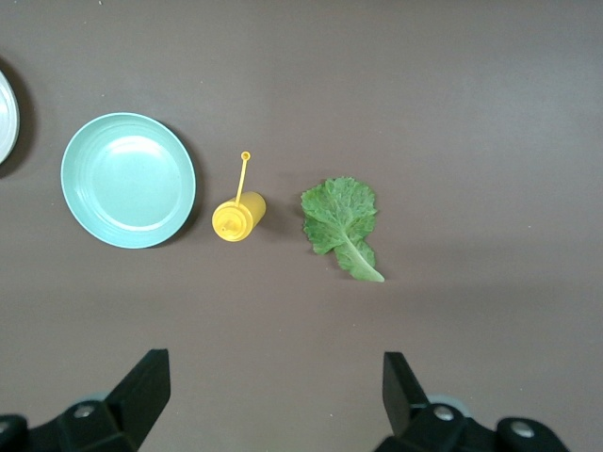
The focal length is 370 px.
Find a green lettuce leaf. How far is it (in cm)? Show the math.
Pixel: (340, 211)
Edges: (335, 179), (345, 269)
Apparent span = √((345 − 335)² + (269 − 179)²) = 91 px
Real span ≈ 13.8 cm
Depth = focal length × real span / apparent span = 370 × 13.8 / 91 = 56.1 cm
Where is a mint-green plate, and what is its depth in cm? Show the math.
Pixel: (126, 169)
Edges: (128, 113), (128, 248)
Apparent span = 248 − 113 = 135 px
Real span ≈ 19.8 cm
Depth = focal length × real span / apparent span = 370 × 19.8 / 135 = 54.3 cm
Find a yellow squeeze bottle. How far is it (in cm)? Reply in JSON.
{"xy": [237, 216], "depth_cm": 41.1}
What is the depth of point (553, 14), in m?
0.509
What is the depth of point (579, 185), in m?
0.550
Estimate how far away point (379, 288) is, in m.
0.582
